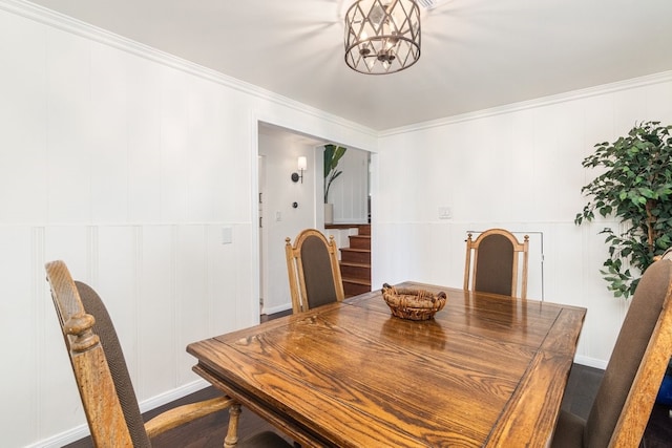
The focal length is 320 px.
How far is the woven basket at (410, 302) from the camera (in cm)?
144.8
